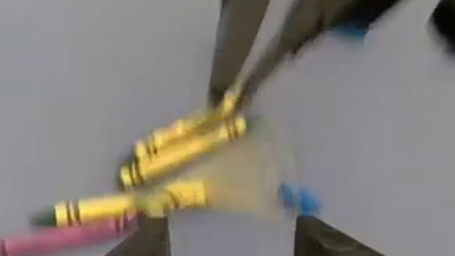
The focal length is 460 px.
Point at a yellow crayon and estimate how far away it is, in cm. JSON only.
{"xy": [180, 153], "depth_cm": 25.5}
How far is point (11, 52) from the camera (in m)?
0.286
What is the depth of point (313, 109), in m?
0.278
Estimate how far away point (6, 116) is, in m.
0.265
